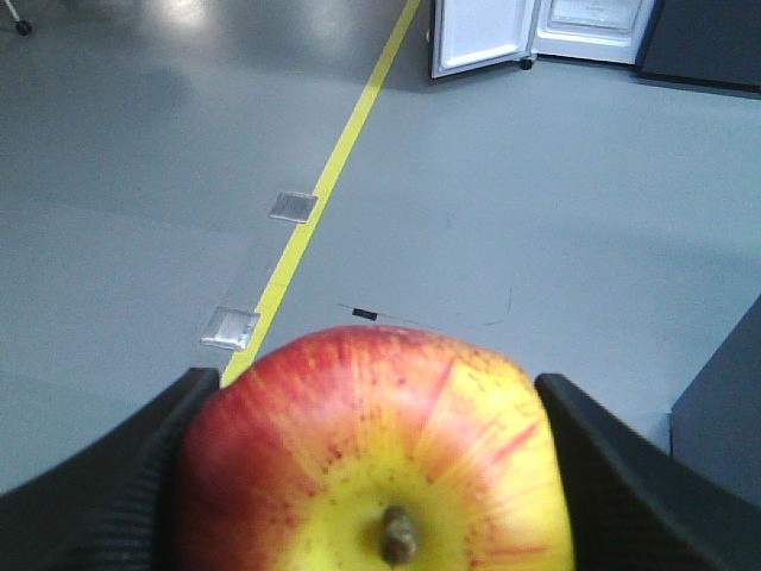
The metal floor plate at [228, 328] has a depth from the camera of 58.0 inches.
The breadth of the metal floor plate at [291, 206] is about 4.4 inches.
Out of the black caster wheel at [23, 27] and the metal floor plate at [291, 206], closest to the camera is the metal floor plate.
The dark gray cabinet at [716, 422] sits 40.8 inches from the camera.
